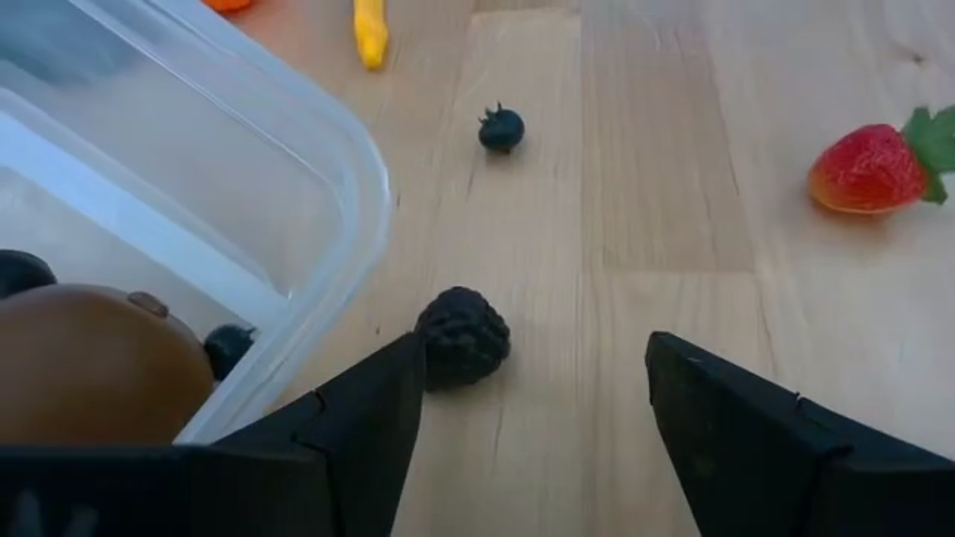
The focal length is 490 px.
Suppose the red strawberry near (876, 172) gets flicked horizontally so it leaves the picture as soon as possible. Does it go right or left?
right
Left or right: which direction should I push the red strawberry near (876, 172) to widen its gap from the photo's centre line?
right
